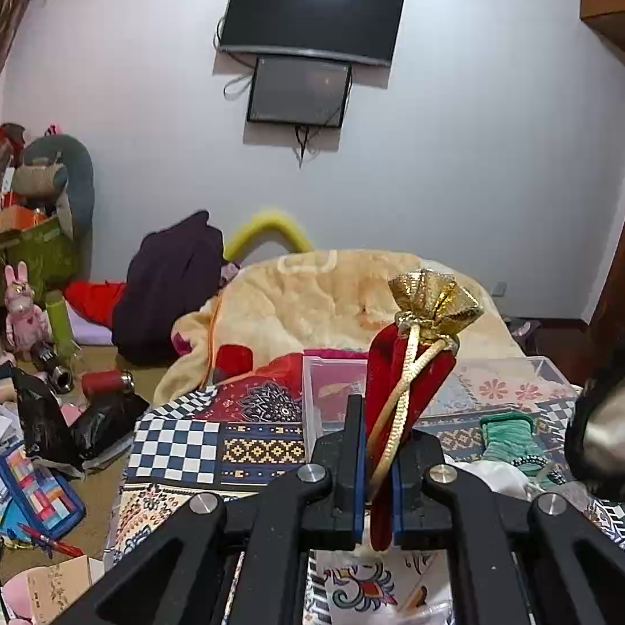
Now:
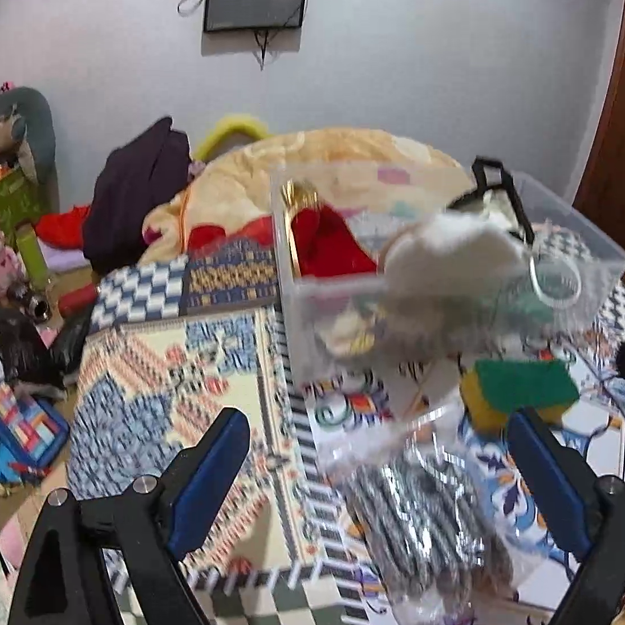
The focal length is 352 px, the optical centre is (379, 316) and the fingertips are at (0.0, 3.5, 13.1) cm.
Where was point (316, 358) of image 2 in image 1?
[336, 554]
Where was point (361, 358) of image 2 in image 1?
[373, 556]
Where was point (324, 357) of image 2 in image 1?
[342, 554]
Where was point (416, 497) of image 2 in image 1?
out of view
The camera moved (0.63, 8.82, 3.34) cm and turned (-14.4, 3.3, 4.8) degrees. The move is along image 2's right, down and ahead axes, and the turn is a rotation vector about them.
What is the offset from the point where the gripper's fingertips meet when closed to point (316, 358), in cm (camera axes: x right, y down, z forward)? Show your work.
Match in image 1: (336, 554)
Lens distortion: too large to triangulate
Depth ≈ 18.8 cm
Right of the camera = (x - centre x) * depth / focal length = (316 - 379) * 18.8 / 352 = -3.4 cm
Down from the camera = (y - centre y) * depth / focal length = (358 - 316) * 18.8 / 352 = 2.2 cm
Offset = (right, down, depth) - fingertips = (-3.4, 2.2, 18.8) - (0.0, 3.5, 13.1) = (-3.4, -1.3, 5.7) cm
Would the fingertips close on that exact spot? no
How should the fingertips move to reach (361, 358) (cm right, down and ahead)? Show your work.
Match in image 1: (373, 556)
Lens distortion: too large to triangulate
Depth ≈ 20.5 cm
Right of the camera = (x - centre x) * depth / focal length = (361 - 379) * 20.5 / 352 = -1.0 cm
Down from the camera = (y - centre y) * depth / focal length = (358 - 316) * 20.5 / 352 = 2.4 cm
Offset = (right, down, depth) - fingertips = (-1.0, 2.4, 20.5) - (0.0, 3.5, 13.1) = (-1.0, -1.1, 7.4) cm
Would the fingertips close on that exact spot? no
